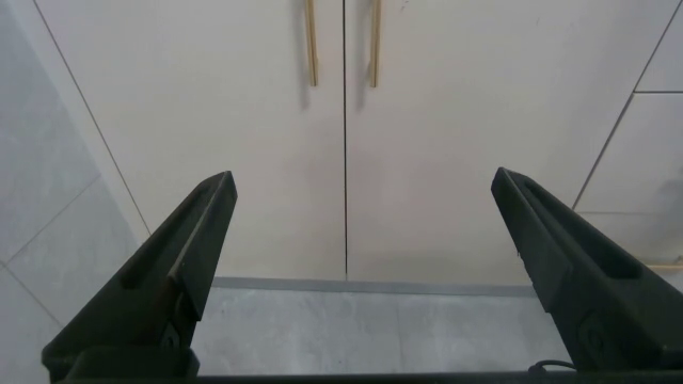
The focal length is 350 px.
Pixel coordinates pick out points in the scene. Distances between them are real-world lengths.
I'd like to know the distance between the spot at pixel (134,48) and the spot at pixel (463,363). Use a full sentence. A string stretched from the spot at pixel (134,48) to the spot at pixel (463,363) would measure 0.790 m.
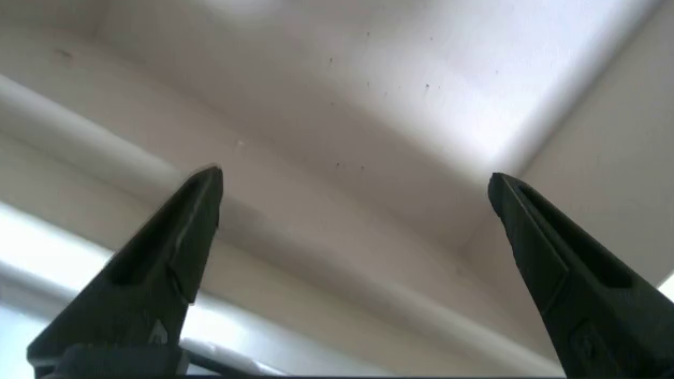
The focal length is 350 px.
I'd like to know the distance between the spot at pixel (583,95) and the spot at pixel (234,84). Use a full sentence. A string stretched from the spot at pixel (583,95) to the spot at pixel (234,84) would measure 0.265 m.
